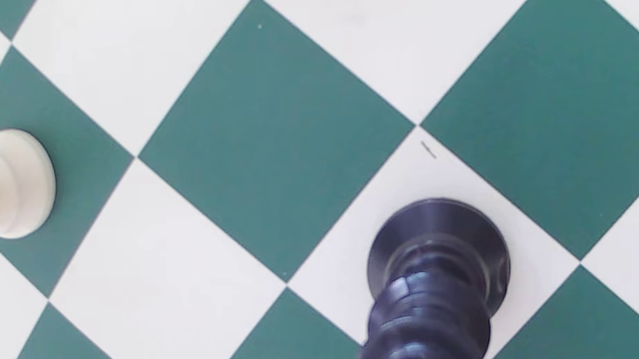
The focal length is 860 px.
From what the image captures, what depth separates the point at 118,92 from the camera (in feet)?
0.50

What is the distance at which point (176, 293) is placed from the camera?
0.16 m

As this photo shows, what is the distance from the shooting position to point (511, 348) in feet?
0.49

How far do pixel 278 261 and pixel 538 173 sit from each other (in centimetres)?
4.8

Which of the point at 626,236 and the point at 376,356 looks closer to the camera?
the point at 376,356

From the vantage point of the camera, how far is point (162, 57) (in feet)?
0.49

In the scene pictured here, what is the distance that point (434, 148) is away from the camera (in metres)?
0.14

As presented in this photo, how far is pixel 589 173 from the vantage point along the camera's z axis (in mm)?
140

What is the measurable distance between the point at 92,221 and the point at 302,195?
43mm

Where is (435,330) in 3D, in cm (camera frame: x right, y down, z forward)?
(1.4, 1.8, 10.1)

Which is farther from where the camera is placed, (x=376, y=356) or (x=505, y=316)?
(x=505, y=316)

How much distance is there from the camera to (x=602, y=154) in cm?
13.9

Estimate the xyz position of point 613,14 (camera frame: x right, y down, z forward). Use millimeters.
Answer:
(48, -29, 135)

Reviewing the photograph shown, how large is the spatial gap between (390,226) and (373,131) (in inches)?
0.65

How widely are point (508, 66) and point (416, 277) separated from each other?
0.143 ft

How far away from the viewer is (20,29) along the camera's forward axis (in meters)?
0.15

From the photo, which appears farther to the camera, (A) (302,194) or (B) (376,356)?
(A) (302,194)

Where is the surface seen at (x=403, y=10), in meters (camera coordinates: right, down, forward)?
(0.014, -0.029, 0.141)

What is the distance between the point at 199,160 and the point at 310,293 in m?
0.03

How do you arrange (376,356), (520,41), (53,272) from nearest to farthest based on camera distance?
1. (376,356)
2. (520,41)
3. (53,272)

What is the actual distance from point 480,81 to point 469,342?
53 mm

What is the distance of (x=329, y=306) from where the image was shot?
15.3cm

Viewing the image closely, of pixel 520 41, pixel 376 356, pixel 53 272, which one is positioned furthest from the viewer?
pixel 53 272
